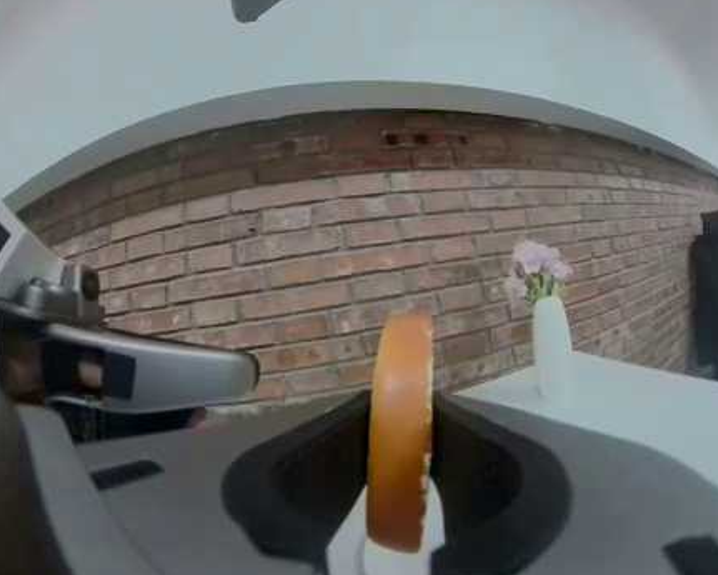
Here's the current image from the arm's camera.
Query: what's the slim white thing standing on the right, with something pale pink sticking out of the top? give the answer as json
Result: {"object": "vase"}
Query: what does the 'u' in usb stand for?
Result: universal
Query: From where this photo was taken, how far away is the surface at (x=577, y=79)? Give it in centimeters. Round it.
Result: 41 centimetres
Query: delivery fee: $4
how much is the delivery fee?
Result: the delivery fee is $4.
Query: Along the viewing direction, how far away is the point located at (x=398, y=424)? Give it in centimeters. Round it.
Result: 9 centimetres
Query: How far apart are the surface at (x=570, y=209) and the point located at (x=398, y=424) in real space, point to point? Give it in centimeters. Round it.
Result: 80 centimetres
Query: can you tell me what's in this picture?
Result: a gripper camera view shows a curved orange-brown object held between dark gripper fingers, with a brick wall behind and a white vase of pale flowers on a white surface to the right.
